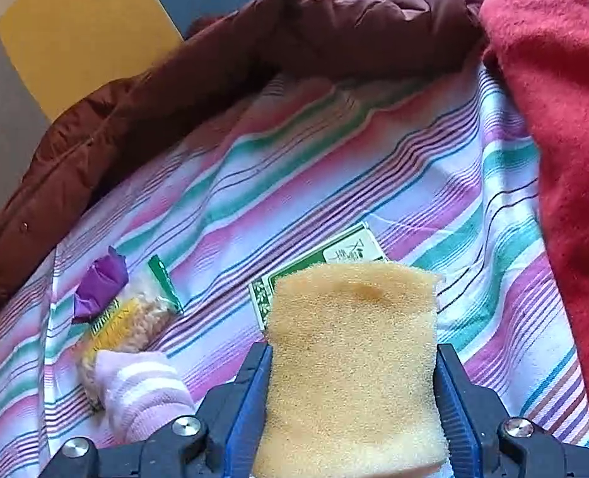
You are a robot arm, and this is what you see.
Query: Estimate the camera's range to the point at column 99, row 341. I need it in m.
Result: 0.24 metres
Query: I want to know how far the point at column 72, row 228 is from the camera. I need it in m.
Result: 0.39 metres
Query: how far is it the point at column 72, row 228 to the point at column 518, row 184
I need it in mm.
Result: 425 millimetres
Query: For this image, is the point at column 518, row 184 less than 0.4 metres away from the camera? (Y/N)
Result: Y
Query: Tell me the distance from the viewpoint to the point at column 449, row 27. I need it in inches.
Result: 9 inches
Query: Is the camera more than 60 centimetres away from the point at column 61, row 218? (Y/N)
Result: N
